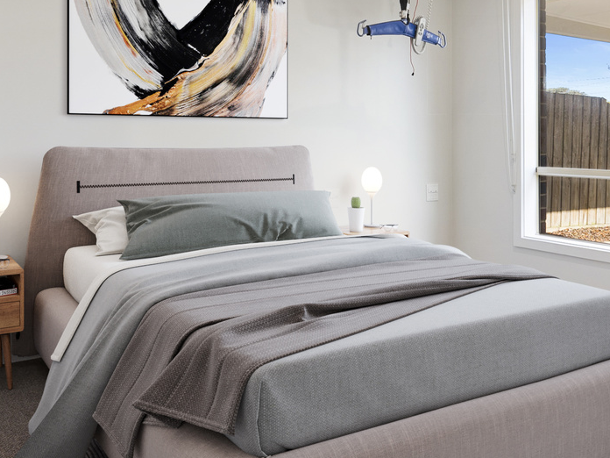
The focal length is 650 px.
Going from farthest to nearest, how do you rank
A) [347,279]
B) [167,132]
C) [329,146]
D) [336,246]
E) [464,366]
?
[329,146] > [167,132] > [336,246] > [347,279] > [464,366]

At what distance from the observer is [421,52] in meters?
4.66

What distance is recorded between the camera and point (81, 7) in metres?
3.24

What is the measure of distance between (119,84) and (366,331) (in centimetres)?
218

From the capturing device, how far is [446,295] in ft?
7.58

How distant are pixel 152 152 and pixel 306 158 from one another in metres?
1.01

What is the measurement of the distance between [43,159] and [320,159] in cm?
180

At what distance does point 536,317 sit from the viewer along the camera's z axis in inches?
84.9

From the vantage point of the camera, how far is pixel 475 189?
15.9 feet

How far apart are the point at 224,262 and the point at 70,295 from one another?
0.93 metres

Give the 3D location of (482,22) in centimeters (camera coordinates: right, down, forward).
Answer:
(126, -149, 461)

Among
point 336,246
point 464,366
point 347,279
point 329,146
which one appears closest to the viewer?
point 464,366

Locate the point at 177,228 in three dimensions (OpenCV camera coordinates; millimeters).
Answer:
(-602, -10, 2989)

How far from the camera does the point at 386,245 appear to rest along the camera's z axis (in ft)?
9.71

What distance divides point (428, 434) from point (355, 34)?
314 centimetres

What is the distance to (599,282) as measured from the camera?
4.24m

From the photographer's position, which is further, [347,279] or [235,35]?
[235,35]

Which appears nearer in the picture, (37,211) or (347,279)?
(347,279)

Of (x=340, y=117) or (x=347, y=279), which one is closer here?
(x=347, y=279)

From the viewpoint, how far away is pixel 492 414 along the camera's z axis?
1.95m

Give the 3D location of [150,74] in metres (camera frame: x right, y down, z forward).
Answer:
(-0.88, -0.87, 3.50)

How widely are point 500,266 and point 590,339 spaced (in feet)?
1.50

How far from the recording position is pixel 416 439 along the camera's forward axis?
5.85ft
